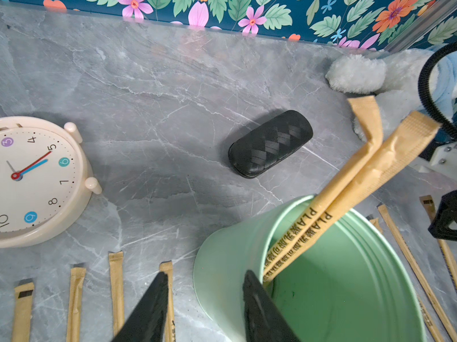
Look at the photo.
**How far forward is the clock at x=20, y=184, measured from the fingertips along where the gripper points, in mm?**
~102 millimetres

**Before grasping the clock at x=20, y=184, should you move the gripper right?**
nope

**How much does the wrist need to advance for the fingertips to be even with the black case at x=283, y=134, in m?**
~0.219 metres

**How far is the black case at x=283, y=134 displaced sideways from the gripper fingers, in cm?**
right: 11.3 centimetres

